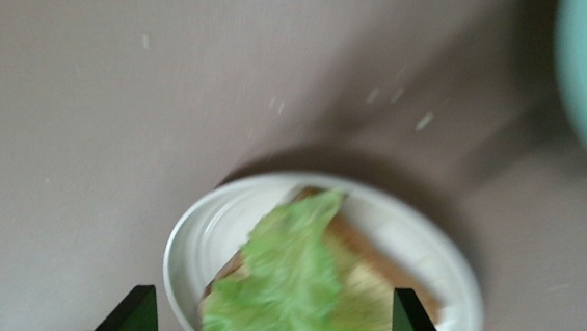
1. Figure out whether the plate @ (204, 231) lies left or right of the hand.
left
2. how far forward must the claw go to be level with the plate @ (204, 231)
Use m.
0.101 m
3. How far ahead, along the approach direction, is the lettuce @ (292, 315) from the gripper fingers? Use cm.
8.0 cm
